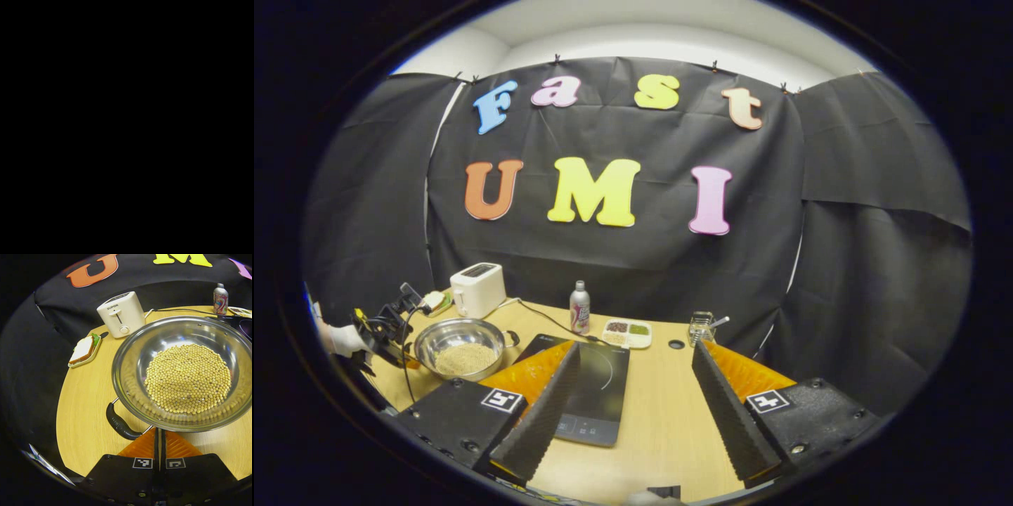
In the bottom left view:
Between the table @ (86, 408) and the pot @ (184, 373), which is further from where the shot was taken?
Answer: the table
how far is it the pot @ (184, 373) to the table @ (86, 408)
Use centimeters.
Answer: 25.5 centimeters
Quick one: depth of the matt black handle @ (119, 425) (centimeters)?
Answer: 15.7 centimeters
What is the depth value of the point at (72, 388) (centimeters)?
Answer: 35.4 centimeters
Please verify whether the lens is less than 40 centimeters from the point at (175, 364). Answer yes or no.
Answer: yes
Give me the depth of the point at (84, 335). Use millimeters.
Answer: 677 millimeters
